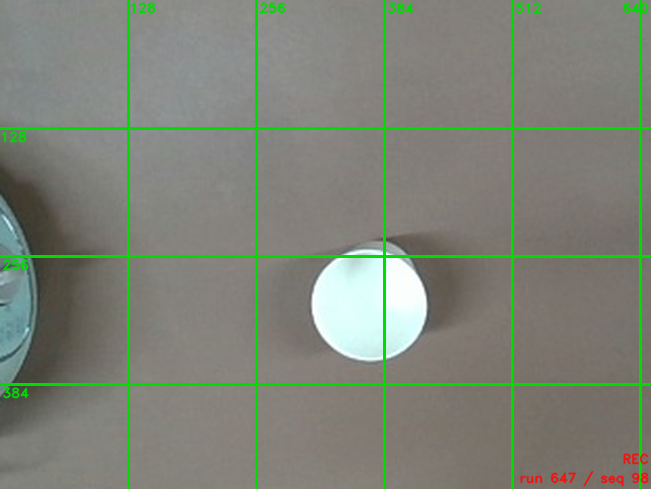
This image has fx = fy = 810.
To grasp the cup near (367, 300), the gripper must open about 79 millimeters.
